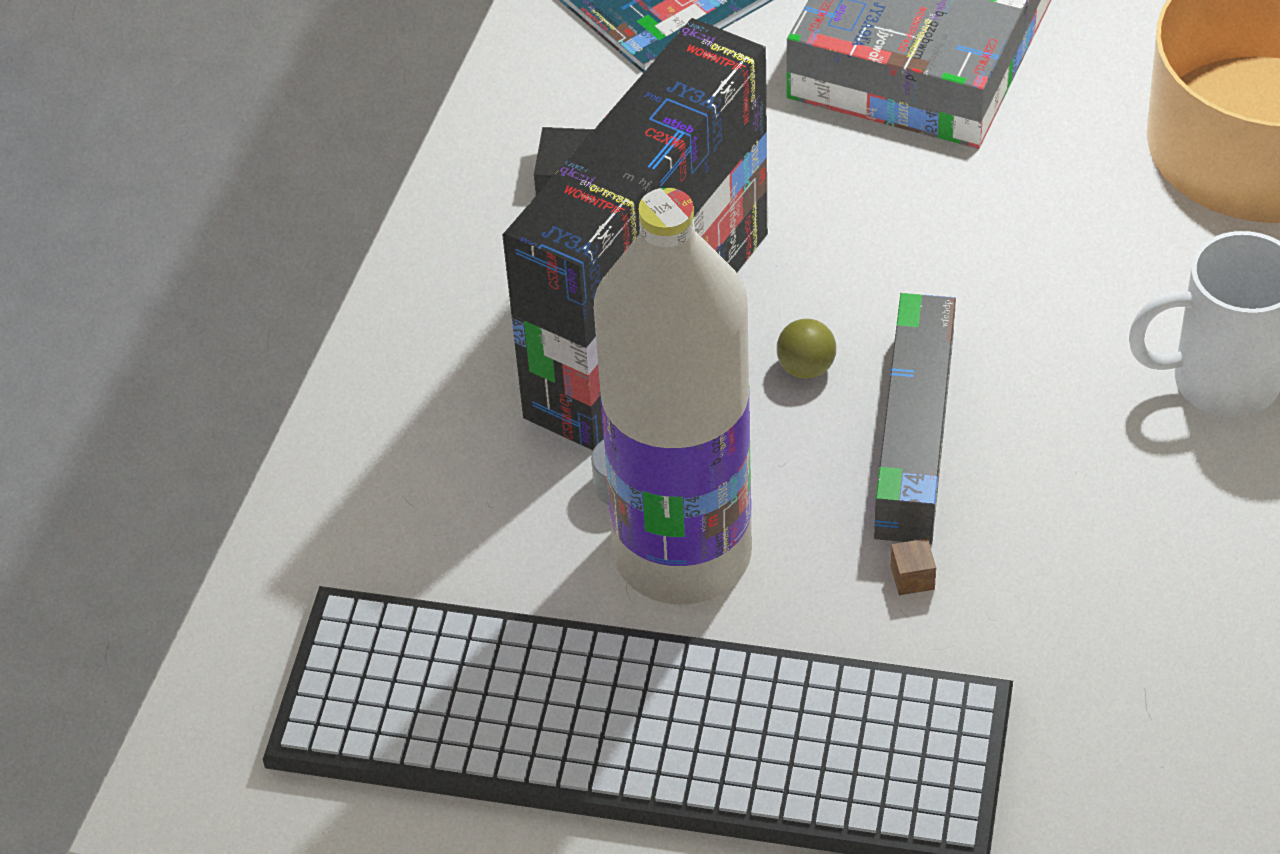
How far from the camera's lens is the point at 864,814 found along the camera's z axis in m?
1.651

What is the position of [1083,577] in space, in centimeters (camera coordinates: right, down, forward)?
(27.7, 9.4, 177.3)

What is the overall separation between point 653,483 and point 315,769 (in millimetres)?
265

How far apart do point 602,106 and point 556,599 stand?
440 mm

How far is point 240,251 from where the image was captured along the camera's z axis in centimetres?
296.5

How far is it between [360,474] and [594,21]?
44.0 centimetres

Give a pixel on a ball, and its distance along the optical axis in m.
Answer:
[806, 348], 1.856 m

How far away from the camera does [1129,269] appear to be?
76.19 inches

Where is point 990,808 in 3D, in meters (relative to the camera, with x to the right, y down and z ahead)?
(0.204, 0.222, 1.653)

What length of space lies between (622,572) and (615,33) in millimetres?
489

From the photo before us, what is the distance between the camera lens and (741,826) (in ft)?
5.425

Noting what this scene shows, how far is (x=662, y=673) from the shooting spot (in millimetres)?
1719

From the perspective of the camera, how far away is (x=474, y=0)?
3196mm

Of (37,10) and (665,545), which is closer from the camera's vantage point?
(665,545)

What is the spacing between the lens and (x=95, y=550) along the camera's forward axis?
272.3 centimetres

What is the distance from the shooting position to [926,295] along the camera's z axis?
1.871 metres

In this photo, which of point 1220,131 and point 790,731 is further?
point 1220,131

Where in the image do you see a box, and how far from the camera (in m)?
[915,419], 1.805 m
